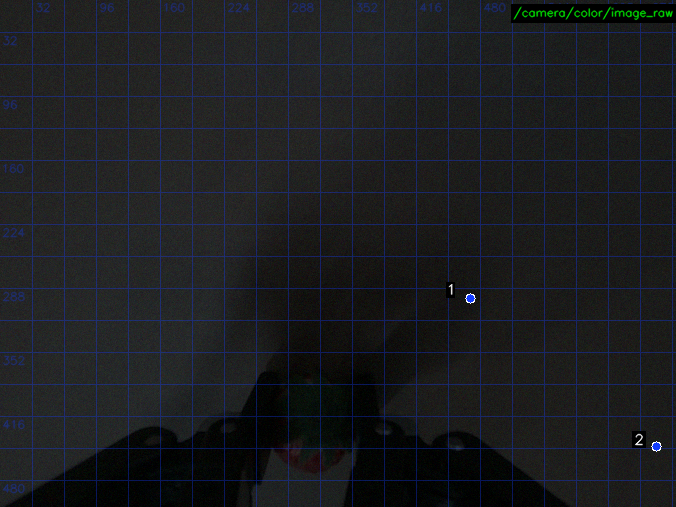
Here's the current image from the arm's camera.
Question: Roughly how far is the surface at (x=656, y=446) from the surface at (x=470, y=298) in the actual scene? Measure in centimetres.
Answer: roughly 10cm

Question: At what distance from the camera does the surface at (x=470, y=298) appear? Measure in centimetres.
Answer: Looks like 14cm.

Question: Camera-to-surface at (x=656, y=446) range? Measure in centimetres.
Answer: Estimated at 16cm.

